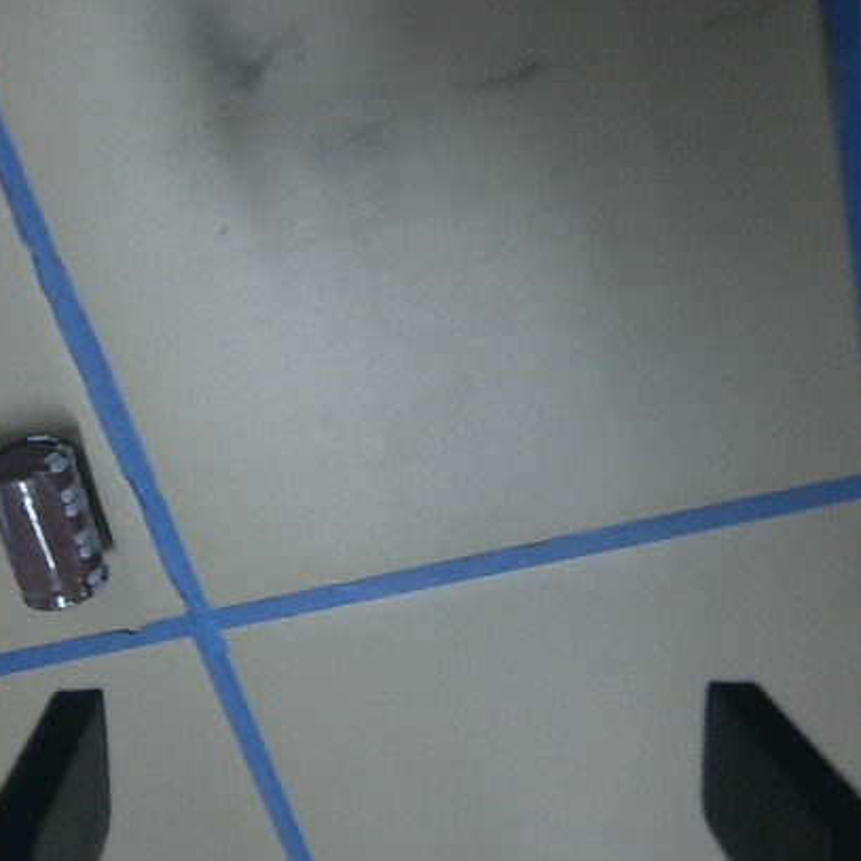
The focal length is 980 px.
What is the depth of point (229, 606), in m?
0.35
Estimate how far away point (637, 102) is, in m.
0.28
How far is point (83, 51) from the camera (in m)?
0.28
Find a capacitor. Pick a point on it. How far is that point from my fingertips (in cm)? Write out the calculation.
Where the fingertips would meet: at (396, 708), depth ≈ 16.0 cm
Capacitor: at (45, 506), depth ≈ 31.1 cm
Forward = object depth - fingertip depth = 31.1 - 16.0 = 15.1 cm
Right of the fingertips ≈ -10.1 cm
Down from the fingertips ≈ -0.9 cm
Distance = √(forward² + right² + down²) = √(15.1² + (-10.1)² + (-0.9)²) = 18.2 cm
